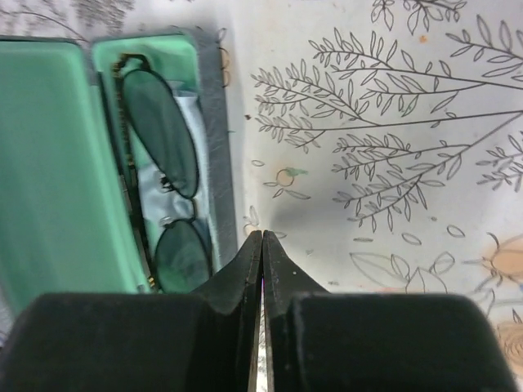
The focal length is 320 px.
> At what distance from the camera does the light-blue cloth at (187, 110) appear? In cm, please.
approx. 13.9 cm
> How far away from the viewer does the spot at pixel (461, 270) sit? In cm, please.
approx. 12.0 cm
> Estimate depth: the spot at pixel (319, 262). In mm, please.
approx. 150 mm
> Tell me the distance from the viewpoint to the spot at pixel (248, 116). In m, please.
approx. 0.140 m
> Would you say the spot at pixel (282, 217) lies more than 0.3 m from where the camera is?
no
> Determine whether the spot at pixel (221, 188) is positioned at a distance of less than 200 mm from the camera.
yes
